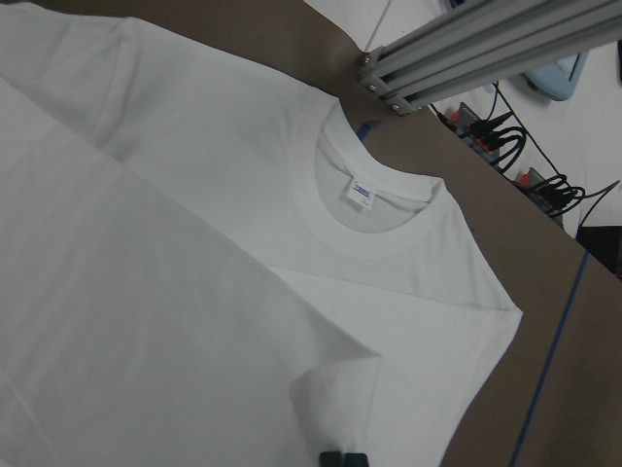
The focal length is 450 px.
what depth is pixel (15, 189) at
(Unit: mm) About 285 mm.
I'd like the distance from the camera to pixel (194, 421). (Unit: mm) About 275 mm.
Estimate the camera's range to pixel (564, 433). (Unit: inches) About 23.8 in.
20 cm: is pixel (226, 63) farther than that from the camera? Yes.
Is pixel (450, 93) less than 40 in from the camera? Yes.
